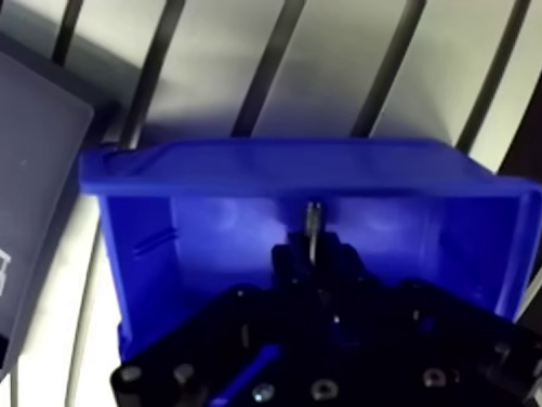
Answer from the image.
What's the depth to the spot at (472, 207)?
Around 16.3 centimetres.

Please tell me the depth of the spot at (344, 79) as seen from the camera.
Around 17.8 centimetres.

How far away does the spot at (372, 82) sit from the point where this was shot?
Around 18.1 centimetres.

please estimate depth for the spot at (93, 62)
Around 17.7 centimetres.

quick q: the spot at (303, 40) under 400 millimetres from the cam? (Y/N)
Y.

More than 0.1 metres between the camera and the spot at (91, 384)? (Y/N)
Y.

